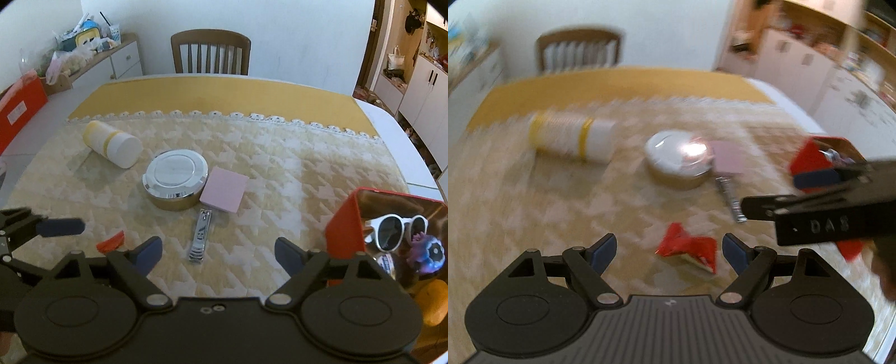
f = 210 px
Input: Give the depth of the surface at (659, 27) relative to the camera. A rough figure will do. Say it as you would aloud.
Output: Eighty-nine centimetres.
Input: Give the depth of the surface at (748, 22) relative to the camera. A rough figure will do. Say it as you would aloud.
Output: Two hundred thirteen centimetres.
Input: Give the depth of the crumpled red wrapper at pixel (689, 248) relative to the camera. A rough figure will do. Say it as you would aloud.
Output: Sixteen centimetres.
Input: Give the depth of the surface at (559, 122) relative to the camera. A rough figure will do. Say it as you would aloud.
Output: Nineteen centimetres.
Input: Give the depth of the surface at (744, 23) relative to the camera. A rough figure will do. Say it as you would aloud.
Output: Two hundred sixteen centimetres.
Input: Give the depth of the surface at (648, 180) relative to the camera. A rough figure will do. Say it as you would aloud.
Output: Twenty-two centimetres.
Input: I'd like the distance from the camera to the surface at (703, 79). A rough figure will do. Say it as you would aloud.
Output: Forty-five centimetres.
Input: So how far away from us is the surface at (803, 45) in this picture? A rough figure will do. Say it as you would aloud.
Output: One hundred forty-five centimetres.
